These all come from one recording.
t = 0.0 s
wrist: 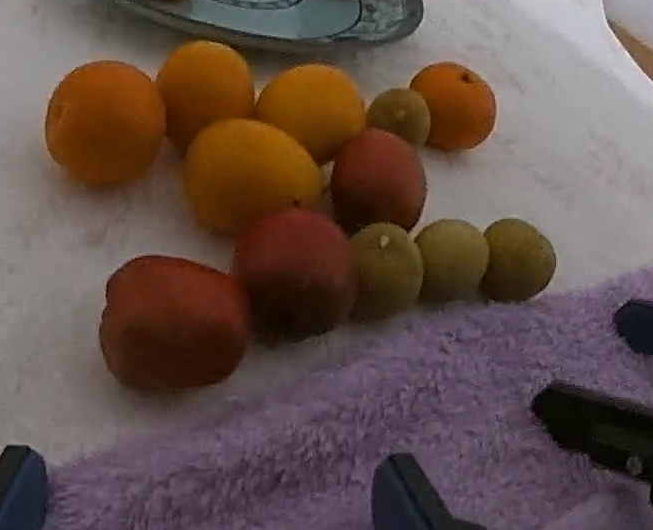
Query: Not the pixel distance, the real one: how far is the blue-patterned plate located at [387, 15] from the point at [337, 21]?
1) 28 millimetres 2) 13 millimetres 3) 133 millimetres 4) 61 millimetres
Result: 1
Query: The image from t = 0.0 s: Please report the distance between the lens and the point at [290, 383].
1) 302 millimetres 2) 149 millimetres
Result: 2
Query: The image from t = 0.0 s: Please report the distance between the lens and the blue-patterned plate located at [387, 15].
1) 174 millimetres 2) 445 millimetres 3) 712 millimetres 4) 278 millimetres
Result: 4
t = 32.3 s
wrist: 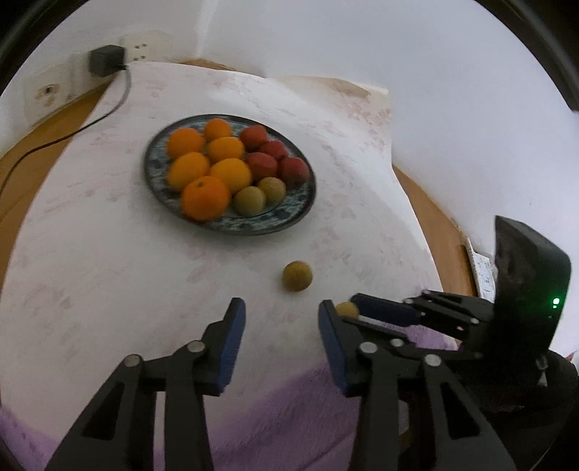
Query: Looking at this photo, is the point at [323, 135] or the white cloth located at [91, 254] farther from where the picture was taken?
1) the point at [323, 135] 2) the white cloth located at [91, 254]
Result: 1
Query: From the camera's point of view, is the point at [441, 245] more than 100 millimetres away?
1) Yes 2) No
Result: 1
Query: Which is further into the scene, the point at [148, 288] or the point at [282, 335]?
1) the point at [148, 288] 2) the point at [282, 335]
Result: 2
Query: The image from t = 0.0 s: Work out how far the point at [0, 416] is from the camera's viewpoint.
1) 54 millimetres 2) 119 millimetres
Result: 2
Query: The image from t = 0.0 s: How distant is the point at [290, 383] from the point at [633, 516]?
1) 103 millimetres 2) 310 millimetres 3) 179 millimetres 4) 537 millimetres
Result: 1
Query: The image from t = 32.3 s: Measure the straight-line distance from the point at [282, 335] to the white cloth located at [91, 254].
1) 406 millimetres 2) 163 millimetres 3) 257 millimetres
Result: 2
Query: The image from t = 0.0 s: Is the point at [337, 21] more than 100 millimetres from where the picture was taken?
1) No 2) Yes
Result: 2
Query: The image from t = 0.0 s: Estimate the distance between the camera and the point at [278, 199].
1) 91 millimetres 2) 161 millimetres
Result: 2
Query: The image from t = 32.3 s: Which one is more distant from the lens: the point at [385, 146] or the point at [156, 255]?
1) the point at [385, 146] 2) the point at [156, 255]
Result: 1
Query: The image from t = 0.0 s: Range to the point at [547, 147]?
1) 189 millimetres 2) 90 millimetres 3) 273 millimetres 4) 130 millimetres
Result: 3
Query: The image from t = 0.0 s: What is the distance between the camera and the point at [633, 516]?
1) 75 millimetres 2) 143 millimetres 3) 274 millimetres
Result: 2
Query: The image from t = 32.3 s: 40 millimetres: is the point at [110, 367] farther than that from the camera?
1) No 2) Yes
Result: 2
